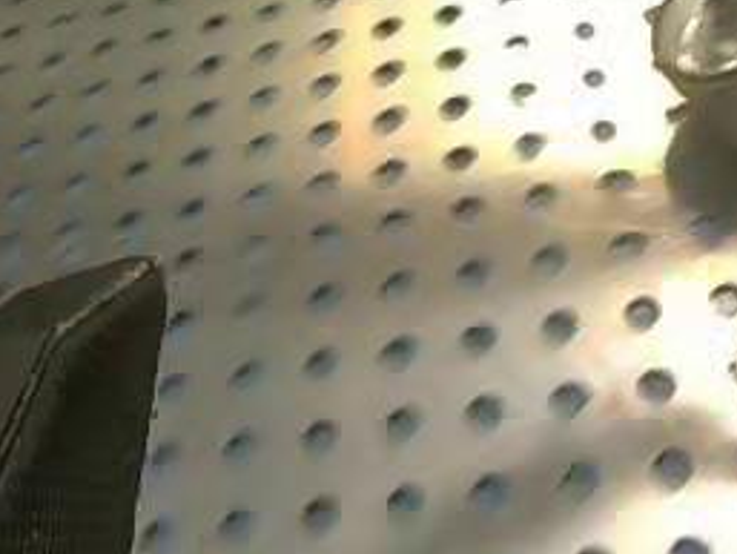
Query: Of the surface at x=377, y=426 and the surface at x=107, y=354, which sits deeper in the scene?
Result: The surface at x=377, y=426
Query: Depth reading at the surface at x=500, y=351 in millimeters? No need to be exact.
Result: Approx. 207 mm
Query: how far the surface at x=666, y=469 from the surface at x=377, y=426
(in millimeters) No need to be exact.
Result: Approx. 52 mm
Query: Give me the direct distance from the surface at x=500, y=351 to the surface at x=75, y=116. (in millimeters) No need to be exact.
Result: Approx. 134 mm
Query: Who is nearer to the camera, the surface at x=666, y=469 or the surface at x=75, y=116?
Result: The surface at x=666, y=469
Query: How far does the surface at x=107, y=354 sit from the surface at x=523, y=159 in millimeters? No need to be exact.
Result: Approx. 156 mm
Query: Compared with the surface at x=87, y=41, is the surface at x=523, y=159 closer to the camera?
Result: Yes
